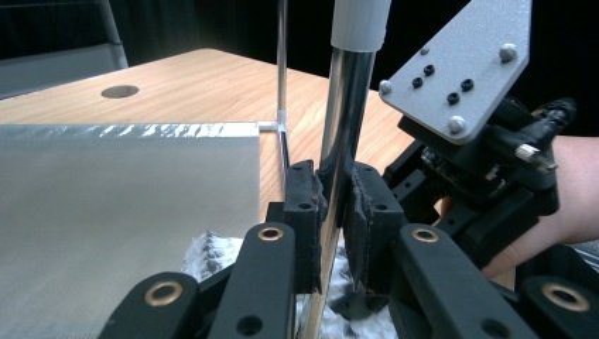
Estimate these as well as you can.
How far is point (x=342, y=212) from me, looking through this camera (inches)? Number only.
4.1
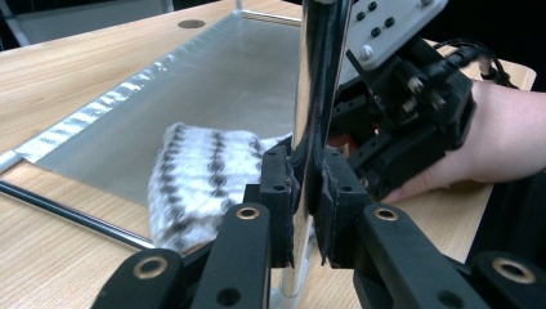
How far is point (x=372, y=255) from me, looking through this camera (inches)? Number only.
2.6
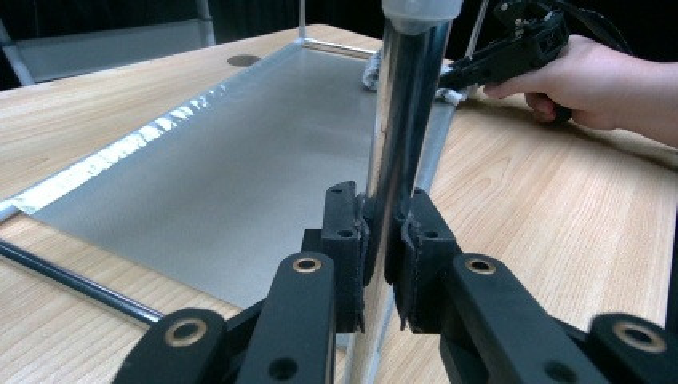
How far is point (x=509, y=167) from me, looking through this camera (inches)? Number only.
12.9
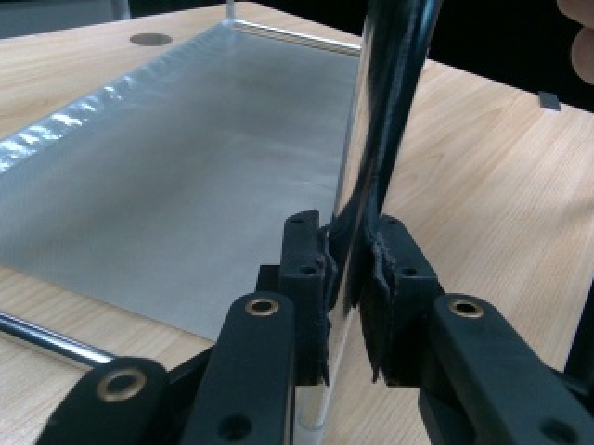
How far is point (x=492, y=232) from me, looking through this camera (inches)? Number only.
10.8
